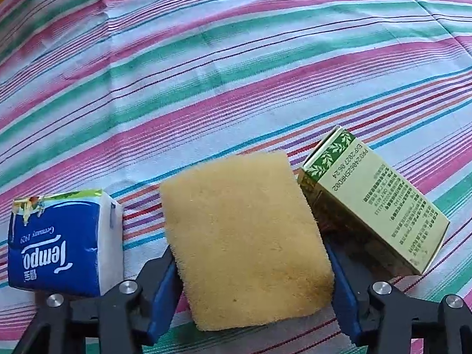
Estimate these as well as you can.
In reality, the yellow sponge at pixel (243,232) is 5.5 cm wide.
Of the yellow sponge at pixel (243,232) and the striped tablecloth at pixel (256,39), the one in front from the camera's view is the yellow sponge.
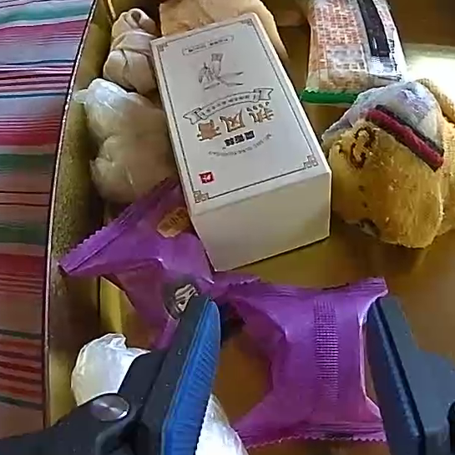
In reality, the white box at pixel (237,134) is 5.1 cm wide.
Of the yellow plush toy at pixel (412,168) and the snack pack at pixel (350,38), the one in front from the camera's view is the yellow plush toy.
